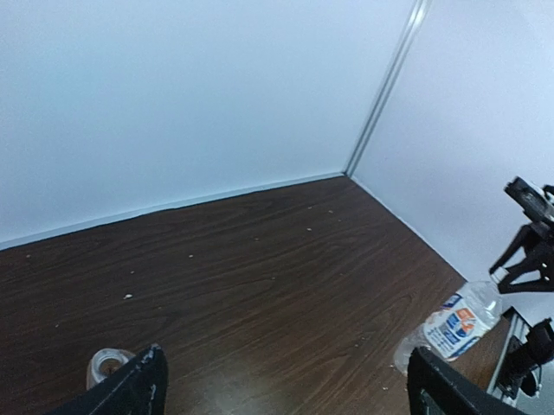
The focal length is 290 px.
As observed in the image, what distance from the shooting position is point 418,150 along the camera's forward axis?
2.647ft

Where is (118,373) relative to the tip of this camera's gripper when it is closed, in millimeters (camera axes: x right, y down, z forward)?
(-51, -6, -24)

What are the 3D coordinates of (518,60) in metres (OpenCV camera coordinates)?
(0.608, -0.407, 0.513)

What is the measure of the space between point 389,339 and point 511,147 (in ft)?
1.916

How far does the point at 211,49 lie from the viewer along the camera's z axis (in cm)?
44.8

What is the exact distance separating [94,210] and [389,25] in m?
0.870

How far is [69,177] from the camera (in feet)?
1.352

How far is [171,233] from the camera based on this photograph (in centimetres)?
53.0

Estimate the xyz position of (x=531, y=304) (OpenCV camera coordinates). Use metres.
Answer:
(0.723, 0.259, 0.612)

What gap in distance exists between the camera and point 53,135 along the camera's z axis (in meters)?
0.351

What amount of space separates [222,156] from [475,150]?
0.666 meters

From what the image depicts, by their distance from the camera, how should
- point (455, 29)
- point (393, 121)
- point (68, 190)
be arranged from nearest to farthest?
point (68, 190) → point (455, 29) → point (393, 121)

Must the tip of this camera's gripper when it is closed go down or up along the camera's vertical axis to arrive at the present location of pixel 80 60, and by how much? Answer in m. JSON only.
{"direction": "up", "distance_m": 0.284}

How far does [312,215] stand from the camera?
71.4 cm

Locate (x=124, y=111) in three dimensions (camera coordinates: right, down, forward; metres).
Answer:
(-0.269, -0.175, 0.418)

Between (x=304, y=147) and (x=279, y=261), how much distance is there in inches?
14.29

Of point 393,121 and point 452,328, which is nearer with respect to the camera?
point 452,328

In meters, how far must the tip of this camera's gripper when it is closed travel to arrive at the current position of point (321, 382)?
0.356

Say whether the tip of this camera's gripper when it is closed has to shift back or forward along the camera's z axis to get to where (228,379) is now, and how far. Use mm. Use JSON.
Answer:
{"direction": "forward", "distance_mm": 259}

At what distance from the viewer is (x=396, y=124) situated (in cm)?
84.4

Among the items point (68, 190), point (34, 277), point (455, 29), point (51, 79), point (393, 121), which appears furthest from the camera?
point (393, 121)

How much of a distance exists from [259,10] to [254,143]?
303 mm

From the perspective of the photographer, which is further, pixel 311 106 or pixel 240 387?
pixel 311 106

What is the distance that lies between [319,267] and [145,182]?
38.8cm

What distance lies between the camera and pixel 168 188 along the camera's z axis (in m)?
0.576

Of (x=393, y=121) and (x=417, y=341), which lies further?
(x=393, y=121)

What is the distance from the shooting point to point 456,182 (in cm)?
73.6
